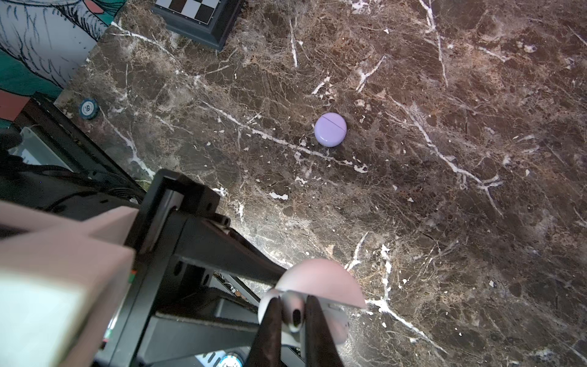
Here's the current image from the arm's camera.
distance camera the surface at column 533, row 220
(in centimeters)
28.9
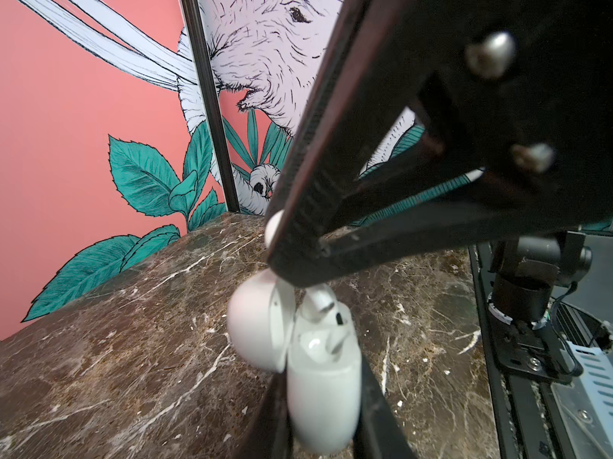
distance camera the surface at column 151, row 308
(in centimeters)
48.7
